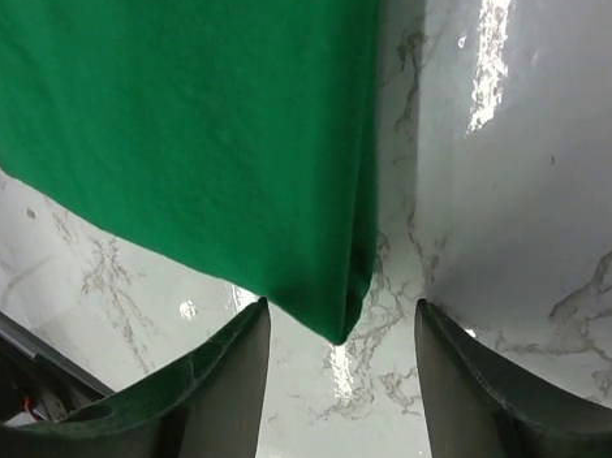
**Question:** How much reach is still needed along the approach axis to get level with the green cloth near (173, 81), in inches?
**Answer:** Estimated 1.8 in.

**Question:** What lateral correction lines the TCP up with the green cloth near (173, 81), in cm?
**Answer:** Close to 4.6 cm to the left.

